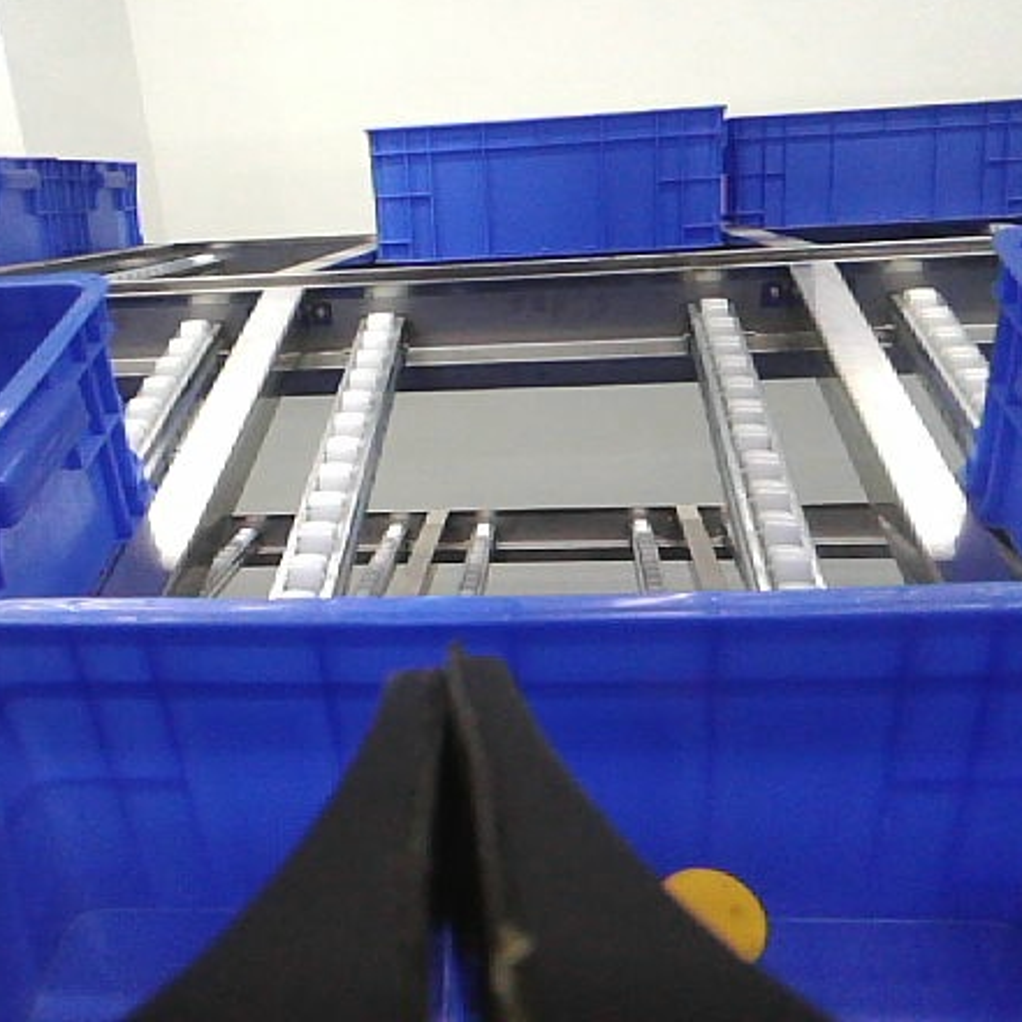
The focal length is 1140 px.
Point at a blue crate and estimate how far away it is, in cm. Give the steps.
Position in the image: (951, 163)
Edges: (882, 109), (888, 222)
Span in the image = √((888 − 882)² + (222 − 109)²) = 113 px
True span ≈ 16.7 cm
Distance from the camera = focal length × true span / span in the image = 1140 × 16.7 / 113 = 168.5 cm
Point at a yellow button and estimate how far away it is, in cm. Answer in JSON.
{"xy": [719, 900], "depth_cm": 39.1}
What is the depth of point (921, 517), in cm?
67.6
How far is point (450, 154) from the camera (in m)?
1.419
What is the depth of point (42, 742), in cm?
45.1
